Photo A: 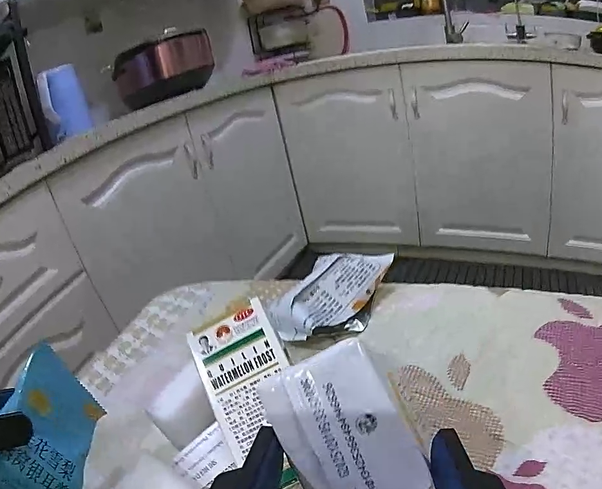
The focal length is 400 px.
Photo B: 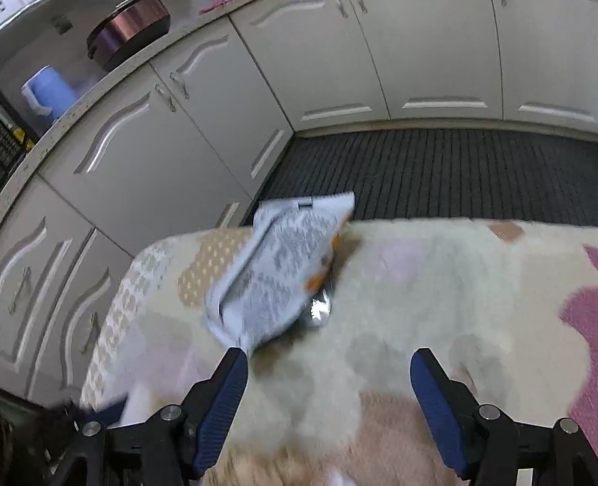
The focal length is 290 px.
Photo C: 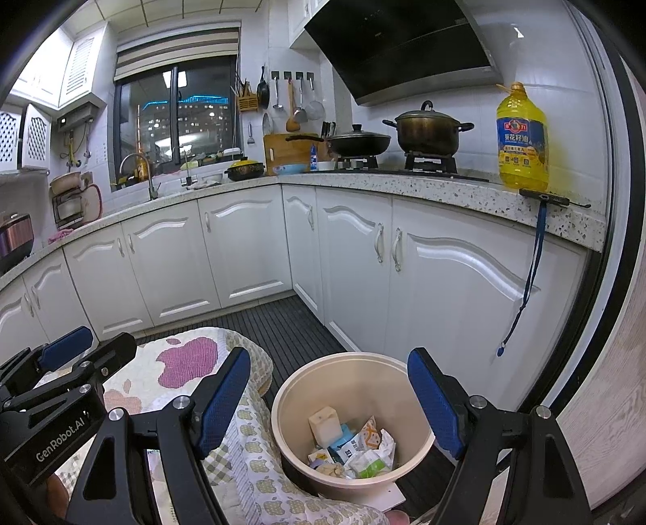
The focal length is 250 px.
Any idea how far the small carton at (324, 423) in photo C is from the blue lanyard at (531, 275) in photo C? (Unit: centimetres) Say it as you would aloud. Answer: forty-six centimetres
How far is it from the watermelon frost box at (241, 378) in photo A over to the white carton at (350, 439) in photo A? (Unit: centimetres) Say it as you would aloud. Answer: eleven centimetres
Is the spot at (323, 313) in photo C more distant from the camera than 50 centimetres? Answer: yes
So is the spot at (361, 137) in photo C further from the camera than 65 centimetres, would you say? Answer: yes
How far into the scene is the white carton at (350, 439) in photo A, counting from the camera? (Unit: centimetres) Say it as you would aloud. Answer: ten centimetres
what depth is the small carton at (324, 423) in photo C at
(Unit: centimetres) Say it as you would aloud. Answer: forty-six centimetres
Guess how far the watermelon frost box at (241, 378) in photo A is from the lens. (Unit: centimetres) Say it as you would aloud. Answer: twenty centimetres
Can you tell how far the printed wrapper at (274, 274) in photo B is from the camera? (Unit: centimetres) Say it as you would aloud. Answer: eighteen centimetres
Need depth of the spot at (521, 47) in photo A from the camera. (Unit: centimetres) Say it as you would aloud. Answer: ninety-one centimetres
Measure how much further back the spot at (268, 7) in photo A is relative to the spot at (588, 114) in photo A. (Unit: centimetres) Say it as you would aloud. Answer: sixty-four centimetres
